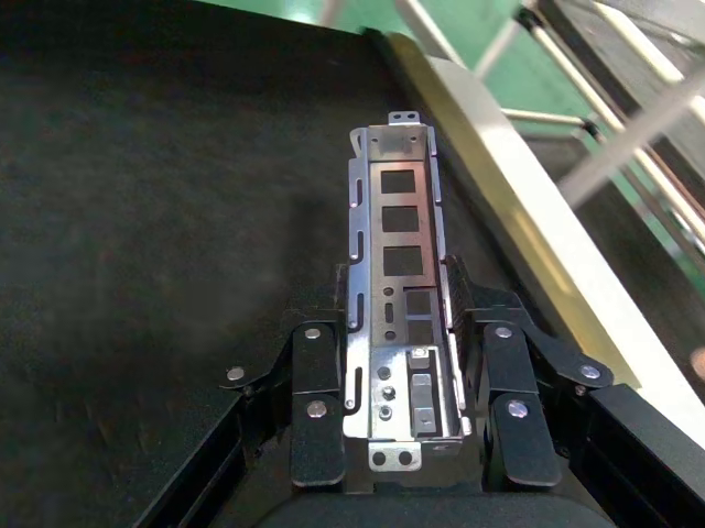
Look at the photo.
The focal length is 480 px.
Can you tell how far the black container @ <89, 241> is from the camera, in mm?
About 227 mm from the camera.
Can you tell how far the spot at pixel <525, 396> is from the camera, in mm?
About 98 mm from the camera.
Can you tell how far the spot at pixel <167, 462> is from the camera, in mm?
About 86 mm from the camera.
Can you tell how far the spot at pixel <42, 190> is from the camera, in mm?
About 229 mm from the camera.
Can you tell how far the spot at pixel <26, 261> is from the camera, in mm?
About 210 mm from the camera.
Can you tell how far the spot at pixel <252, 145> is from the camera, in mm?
About 307 mm from the camera.
